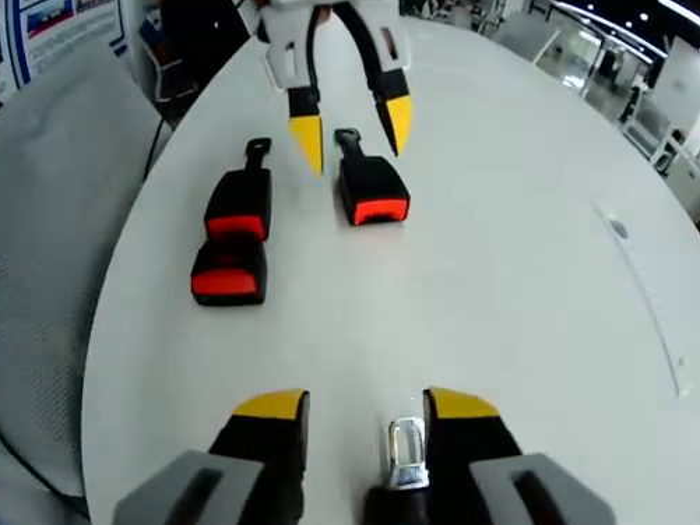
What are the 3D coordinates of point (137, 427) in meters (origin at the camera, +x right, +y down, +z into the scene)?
(-0.140, 0.109, 0.133)

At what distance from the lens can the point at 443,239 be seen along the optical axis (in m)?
0.242

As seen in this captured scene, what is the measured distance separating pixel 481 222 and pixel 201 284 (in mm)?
241

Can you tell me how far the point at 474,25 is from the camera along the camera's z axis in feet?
10.841

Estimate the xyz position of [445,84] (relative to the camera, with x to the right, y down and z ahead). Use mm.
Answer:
(186, -350, 483)

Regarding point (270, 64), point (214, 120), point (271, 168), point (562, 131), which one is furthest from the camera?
point (562, 131)

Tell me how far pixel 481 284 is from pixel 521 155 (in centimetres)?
25.4

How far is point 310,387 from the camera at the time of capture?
6.57 inches

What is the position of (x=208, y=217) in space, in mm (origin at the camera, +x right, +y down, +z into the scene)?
(-103, -33, 197)

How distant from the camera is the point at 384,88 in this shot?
17.9 centimetres

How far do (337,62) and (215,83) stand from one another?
252 mm

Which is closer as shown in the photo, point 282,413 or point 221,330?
point 282,413

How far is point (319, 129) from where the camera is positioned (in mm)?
192

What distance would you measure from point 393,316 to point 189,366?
5.62 inches

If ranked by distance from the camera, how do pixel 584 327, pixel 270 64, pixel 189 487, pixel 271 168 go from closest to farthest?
pixel 189 487
pixel 270 64
pixel 584 327
pixel 271 168

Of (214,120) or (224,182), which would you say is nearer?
(224,182)

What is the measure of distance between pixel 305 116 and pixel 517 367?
23.3cm

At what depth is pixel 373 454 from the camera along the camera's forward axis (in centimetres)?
14.5

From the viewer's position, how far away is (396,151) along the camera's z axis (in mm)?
217

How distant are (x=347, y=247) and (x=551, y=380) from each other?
0.193 meters

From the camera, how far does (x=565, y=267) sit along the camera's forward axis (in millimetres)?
236

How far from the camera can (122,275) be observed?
0.646ft

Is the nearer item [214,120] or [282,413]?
[282,413]
